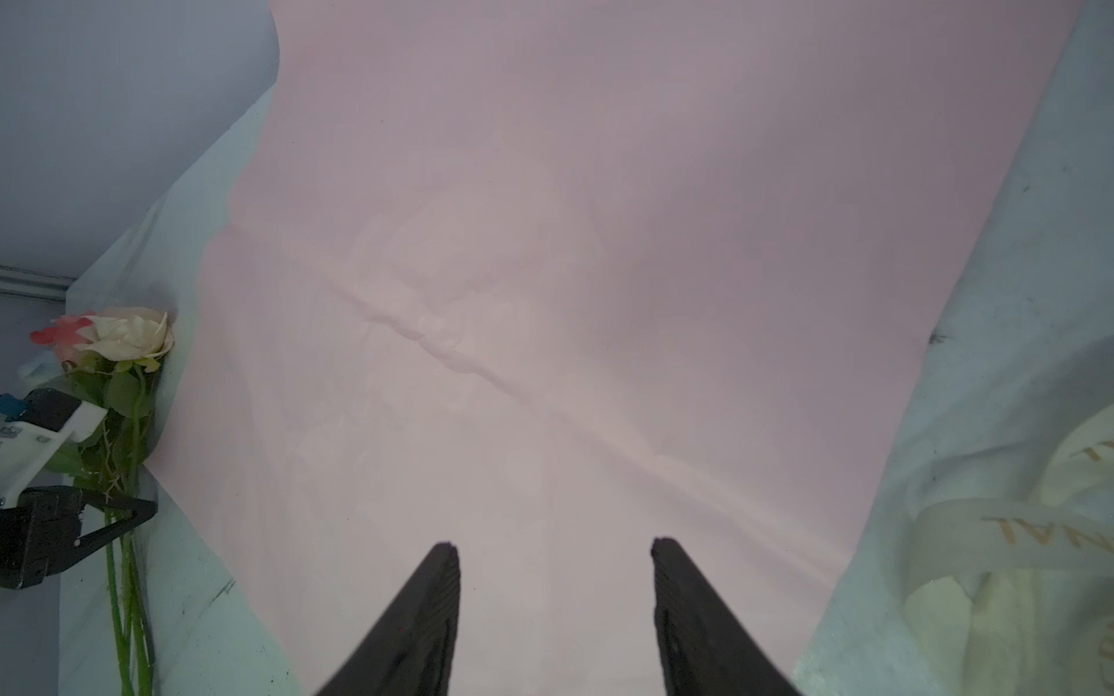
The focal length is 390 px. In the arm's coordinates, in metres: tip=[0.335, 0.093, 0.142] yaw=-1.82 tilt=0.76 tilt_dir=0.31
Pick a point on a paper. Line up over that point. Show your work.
Paper: pixel (582, 267)
Spot straight below the gripper: (654, 475)
Offset right in the picture: about -0.036 m
Offset up in the picture: about 0.110 m
Picture right, in the arm's axes = (cos(yaw), sin(yaw)) = (cos(-1.82), sin(-1.82)) = (-0.247, -0.969)
Picture up, in the arm's axes = (-sin(yaw), cos(yaw)) = (0.969, -0.247)
Move = offset right * picture right + offset up * picture up = -0.036 * (-0.247, -0.969) + 0.110 * (0.969, -0.247) = (0.115, 0.008) m
Goal = tip + move = (0.335, 0.093) + (0.115, 0.008) = (0.450, 0.101) m
Length of the move = sqrt(0.115^2 + 0.008^2) = 0.115 m
Lined up before moving (within 0.02 m)? 0.115 >= 0.02, so no
